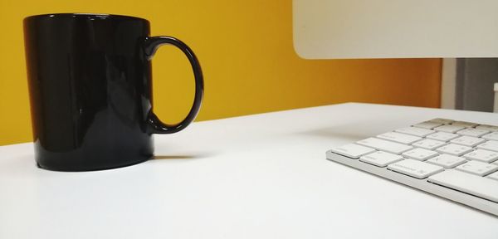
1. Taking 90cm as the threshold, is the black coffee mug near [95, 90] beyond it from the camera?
No.
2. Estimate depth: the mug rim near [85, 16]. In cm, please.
Around 38.6cm.
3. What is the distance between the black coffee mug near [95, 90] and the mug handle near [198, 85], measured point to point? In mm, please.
Around 68mm.
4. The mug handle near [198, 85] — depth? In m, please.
Around 0.419m.
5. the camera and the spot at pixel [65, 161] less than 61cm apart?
Yes.
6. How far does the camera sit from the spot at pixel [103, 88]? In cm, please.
Around 39.8cm.
